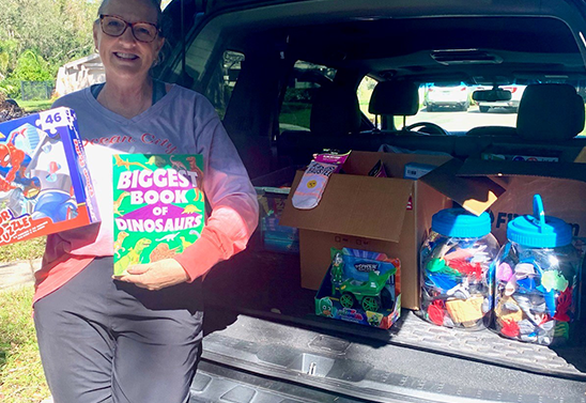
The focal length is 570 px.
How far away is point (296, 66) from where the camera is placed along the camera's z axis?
11.0ft

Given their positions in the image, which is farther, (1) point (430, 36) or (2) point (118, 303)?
(1) point (430, 36)

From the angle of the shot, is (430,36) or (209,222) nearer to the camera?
(209,222)

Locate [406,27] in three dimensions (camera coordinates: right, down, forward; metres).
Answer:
(0.57, -0.88, 2.90)

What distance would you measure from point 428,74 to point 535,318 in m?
2.70

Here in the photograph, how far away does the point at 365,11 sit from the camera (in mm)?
2193

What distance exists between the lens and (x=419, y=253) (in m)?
2.36

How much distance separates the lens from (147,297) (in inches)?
67.0

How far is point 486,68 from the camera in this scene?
395 centimetres

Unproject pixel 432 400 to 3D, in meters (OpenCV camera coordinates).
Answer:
(0.39, 0.56, 1.59)

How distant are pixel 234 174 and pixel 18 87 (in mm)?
34513

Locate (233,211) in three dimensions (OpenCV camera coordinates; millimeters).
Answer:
(-181, 29, 1718)

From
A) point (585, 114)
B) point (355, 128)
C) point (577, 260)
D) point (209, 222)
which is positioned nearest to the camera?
point (209, 222)

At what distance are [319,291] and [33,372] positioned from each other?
5.28 feet

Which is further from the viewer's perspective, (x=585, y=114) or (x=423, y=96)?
(x=423, y=96)

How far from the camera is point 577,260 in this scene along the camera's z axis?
2054 millimetres

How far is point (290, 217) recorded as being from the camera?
7.99 feet

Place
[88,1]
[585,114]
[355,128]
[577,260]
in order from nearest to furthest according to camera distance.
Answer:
[577,260] → [585,114] → [355,128] → [88,1]

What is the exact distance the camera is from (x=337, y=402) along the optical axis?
1631 millimetres

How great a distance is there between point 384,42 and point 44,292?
7.92 ft

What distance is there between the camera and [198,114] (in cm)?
185

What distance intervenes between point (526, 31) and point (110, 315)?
8.26 feet

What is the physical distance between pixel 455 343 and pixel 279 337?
2.02 ft
